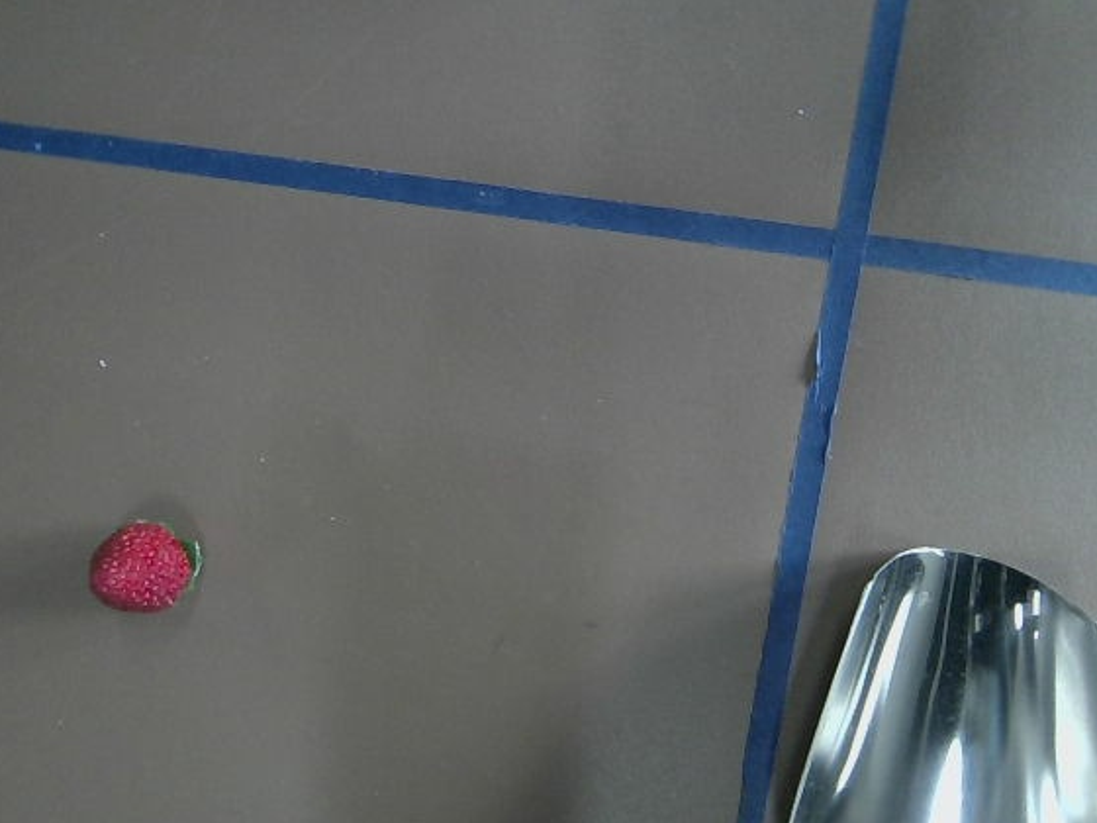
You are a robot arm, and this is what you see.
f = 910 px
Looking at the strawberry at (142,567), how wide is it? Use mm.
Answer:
Maybe 32 millimetres.
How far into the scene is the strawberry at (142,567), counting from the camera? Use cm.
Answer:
Its depth is about 30.1 centimetres.
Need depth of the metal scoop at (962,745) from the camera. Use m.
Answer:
The depth is 0.278 metres.
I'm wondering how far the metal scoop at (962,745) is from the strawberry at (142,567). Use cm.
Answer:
Estimated: 26.7 centimetres.
